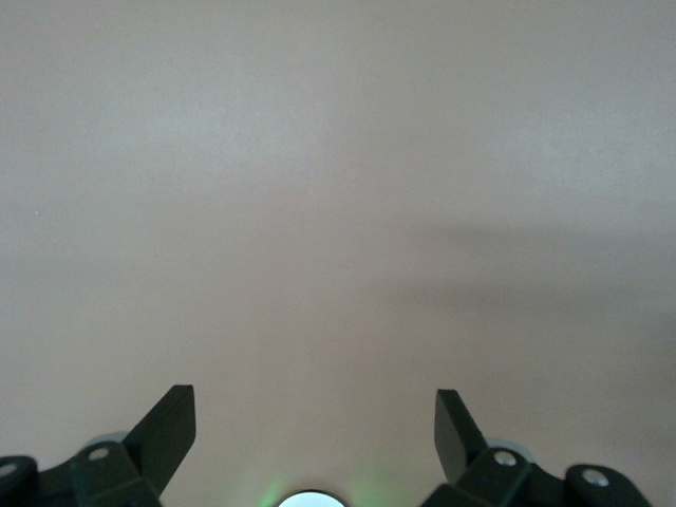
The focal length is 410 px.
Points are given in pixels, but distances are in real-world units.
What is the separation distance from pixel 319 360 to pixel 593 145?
20.77 inches

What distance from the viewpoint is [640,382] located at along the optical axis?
653mm

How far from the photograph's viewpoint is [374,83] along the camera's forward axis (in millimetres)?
588

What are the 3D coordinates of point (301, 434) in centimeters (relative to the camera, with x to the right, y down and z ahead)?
(-6.7, 30.0, 69.3)

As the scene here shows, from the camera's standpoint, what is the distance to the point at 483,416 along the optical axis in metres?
0.67

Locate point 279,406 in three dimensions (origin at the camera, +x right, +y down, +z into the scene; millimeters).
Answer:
(-104, 248, 684)

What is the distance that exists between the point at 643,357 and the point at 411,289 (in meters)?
0.39

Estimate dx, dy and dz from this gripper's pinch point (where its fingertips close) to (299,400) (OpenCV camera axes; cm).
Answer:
(-5.9, 17.6, 51.7)

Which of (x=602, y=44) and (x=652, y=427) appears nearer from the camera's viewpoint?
(x=602, y=44)

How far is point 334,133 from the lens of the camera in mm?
602

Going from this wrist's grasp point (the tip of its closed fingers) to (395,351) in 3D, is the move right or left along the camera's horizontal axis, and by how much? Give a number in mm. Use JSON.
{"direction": "right", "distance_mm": 98}

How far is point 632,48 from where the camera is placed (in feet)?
1.86

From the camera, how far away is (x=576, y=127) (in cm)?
58.9

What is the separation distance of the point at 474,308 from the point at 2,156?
767mm

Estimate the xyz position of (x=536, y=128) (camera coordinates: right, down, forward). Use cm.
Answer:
(28.3, -18.9, 59.1)

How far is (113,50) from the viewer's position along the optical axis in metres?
0.59

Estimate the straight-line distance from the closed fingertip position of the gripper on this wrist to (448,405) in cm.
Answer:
5.5

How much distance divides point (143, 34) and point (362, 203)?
1.316ft

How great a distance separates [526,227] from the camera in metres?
0.62

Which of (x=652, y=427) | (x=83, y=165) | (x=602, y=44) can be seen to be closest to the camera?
(x=602, y=44)

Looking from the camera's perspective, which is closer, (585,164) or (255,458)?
(585,164)

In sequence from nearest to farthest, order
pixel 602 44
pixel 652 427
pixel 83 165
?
pixel 602 44, pixel 83 165, pixel 652 427

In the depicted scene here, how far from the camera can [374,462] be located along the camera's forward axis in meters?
0.70

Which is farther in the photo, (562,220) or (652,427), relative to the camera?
(652,427)

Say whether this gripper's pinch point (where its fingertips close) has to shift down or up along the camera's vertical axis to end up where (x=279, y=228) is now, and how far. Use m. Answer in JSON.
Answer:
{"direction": "up", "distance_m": 0.107}

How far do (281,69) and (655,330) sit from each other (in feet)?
2.29

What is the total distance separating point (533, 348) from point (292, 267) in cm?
40.5
